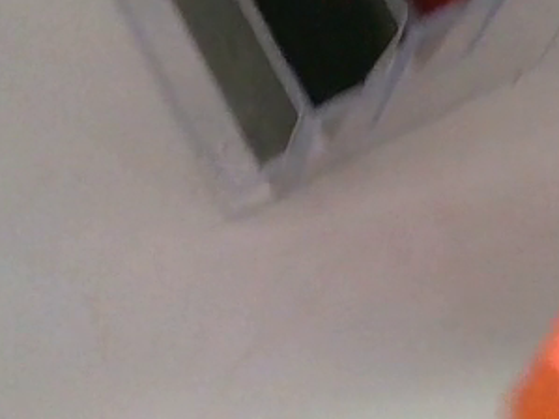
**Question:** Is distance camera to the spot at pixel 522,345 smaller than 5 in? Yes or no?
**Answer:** no

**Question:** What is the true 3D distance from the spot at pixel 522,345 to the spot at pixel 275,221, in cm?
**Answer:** 8.0 cm

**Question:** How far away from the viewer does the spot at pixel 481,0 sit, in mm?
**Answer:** 153 mm

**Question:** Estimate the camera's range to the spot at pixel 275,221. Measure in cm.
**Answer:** 21.8 cm

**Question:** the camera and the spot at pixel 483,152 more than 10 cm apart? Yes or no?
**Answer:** yes

